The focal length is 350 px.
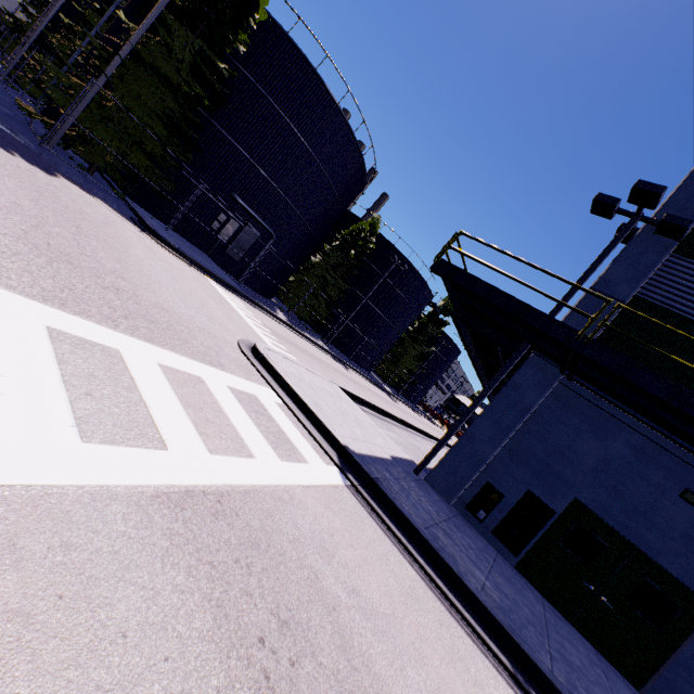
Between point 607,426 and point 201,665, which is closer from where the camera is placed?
point 201,665

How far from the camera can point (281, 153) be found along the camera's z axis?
20641 millimetres

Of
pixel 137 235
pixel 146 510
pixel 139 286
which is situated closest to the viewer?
pixel 146 510

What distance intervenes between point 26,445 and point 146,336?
3.31 meters

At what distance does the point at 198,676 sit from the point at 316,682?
0.98 meters

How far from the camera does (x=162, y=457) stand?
11.3 ft

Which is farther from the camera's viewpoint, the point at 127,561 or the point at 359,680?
the point at 359,680

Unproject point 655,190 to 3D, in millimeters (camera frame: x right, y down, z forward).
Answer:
(7842, -3983, 8820)

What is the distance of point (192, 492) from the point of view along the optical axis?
3.31m

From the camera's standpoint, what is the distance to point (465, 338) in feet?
45.6

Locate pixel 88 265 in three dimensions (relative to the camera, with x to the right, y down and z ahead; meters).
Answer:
(-4.78, -1.51, 6.41)

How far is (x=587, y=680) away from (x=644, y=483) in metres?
4.66

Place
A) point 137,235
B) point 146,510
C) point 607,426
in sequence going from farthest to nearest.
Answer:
point 137,235 → point 607,426 → point 146,510

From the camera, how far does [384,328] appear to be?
39.4 metres

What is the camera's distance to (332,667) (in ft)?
9.10

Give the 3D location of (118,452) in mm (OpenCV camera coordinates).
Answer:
(-2026, 938, 3080)

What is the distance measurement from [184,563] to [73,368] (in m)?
2.38

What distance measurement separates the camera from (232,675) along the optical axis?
2.19 meters

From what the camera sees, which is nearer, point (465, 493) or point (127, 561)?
point (127, 561)

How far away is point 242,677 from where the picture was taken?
2223 mm

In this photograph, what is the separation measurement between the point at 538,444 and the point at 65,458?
10.3 m

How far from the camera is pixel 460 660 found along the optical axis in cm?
414

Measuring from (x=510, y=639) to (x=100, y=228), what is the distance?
12472 mm
